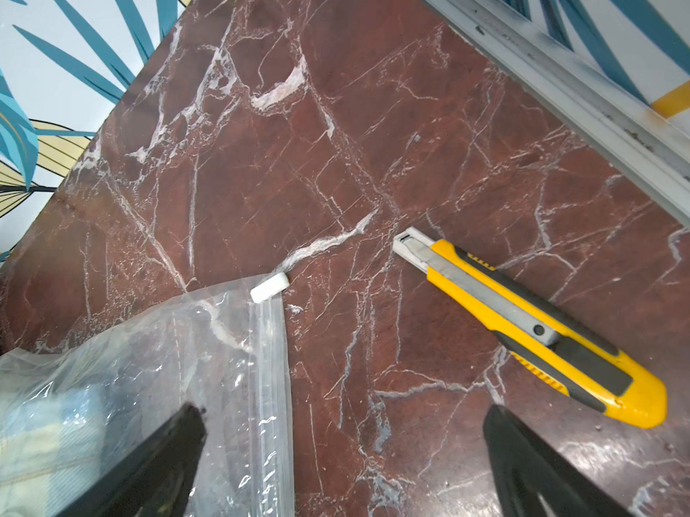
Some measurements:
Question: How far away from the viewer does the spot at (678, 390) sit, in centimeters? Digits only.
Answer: 15.5

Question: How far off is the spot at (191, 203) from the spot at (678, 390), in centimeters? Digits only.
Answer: 38.8

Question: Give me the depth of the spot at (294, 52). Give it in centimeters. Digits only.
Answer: 27.3

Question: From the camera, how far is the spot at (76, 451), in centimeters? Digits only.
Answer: 25.7

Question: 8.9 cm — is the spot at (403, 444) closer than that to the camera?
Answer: no

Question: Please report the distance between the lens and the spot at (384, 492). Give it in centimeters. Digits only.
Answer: 20.6

